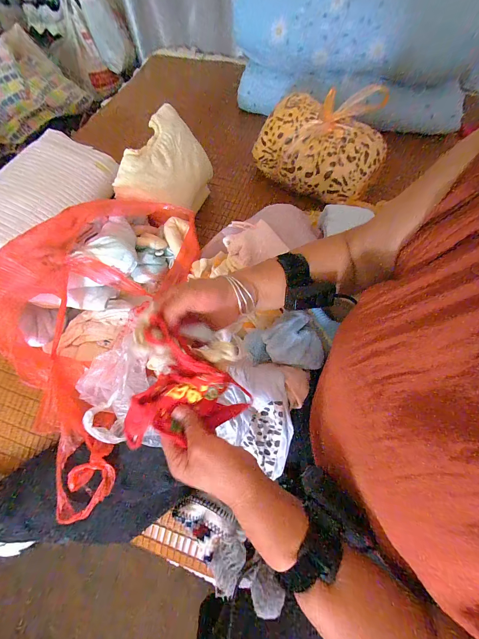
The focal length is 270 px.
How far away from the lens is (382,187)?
0.710 metres

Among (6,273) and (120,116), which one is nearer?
(6,273)

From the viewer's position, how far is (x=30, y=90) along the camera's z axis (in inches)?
41.62

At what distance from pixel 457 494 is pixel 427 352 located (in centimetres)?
9.5

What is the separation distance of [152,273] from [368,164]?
0.614 m

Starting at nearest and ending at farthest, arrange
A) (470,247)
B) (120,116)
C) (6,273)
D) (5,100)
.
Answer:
(470,247) < (6,273) < (5,100) < (120,116)

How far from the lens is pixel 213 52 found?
4.723 feet

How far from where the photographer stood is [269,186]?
2.621 feet

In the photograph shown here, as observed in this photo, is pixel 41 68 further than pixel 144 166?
Yes

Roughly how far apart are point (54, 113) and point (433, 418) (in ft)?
5.362

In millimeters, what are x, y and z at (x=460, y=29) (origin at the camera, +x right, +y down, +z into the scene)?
(562, -739, 677)

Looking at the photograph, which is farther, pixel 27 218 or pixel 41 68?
pixel 41 68

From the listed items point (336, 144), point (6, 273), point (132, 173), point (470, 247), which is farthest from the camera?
point (336, 144)

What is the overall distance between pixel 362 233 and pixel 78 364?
50.3 centimetres

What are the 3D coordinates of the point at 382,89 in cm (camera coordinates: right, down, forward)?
(35.4, -56.9, 65.7)

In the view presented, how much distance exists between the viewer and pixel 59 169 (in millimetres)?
699

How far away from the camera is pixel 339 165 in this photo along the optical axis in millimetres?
696

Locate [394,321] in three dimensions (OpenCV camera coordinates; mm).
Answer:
(139, 2, 237)

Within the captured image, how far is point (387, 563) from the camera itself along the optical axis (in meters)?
0.229

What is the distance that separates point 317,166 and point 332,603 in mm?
825

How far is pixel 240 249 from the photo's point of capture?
0.444 meters

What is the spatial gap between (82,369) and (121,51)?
6.059ft

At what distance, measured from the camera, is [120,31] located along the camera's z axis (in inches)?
57.13
